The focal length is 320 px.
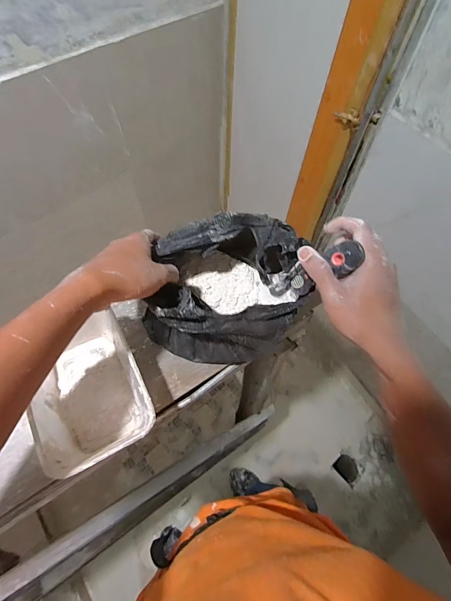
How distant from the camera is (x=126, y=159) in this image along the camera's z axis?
1225 millimetres

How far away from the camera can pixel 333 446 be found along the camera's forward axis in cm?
144.6

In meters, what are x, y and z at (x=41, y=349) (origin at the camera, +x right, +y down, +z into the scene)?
(-0.149, 0.039, 0.263)

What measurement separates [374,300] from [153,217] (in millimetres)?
1363

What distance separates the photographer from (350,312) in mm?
323

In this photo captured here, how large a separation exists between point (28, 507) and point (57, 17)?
109.2 centimetres

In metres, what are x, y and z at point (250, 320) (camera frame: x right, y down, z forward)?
(0.031, 0.023, 0.396)

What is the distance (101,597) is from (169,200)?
5.109 feet

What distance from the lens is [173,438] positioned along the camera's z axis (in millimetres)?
1420

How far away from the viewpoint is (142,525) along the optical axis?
1.27m

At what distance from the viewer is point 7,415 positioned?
0.828 ft

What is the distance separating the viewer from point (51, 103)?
36.41 inches

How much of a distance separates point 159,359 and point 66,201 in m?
0.97

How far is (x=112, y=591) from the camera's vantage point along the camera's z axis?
1167 millimetres

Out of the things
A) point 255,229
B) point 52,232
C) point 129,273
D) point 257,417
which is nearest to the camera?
point 129,273

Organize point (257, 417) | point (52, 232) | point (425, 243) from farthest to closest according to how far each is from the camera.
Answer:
point (52, 232) → point (257, 417) → point (425, 243)

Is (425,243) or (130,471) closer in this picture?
(425,243)

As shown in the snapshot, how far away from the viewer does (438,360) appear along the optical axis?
1042 mm

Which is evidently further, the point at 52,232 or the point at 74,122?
the point at 52,232

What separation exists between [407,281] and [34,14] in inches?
49.44

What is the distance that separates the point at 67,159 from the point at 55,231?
28.0cm

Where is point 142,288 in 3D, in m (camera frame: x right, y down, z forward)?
(-0.086, -0.014, 0.332)

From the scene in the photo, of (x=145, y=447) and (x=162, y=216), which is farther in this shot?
(x=162, y=216)
